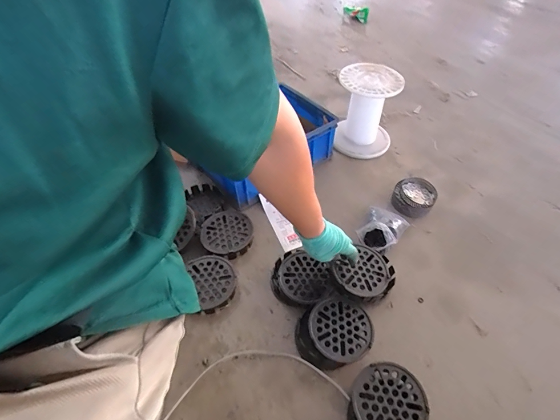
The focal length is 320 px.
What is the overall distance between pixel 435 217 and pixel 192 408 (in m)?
0.75

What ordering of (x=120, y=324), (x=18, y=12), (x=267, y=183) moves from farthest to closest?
(x=267, y=183) → (x=120, y=324) → (x=18, y=12)

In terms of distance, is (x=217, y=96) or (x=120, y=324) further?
(x=120, y=324)

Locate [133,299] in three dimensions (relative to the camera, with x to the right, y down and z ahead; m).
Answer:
(-0.139, 0.086, 0.322)

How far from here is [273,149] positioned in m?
0.40

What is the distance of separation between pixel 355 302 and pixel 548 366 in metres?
0.41

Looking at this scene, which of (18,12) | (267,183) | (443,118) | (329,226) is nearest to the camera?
(18,12)

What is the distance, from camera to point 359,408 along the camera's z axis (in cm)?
56.6

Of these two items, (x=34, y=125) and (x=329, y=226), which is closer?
(x=34, y=125)

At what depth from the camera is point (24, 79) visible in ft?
0.51

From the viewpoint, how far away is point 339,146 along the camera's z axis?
1.08m

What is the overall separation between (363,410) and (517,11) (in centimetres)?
248.8

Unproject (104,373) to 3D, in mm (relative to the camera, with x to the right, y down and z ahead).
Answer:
(-135, 127, 262)

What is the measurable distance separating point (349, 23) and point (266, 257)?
1.59 m

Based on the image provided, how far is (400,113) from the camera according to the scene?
1.22 m

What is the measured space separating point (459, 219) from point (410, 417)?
0.55 meters

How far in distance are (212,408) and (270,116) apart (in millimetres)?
558

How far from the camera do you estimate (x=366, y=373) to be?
0.60 metres

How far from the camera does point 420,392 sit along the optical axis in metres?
0.58

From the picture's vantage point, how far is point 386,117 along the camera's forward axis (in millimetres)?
1197

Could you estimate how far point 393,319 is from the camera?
2.335 ft

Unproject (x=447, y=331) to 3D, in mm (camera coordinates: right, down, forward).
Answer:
(371, 268, 684)
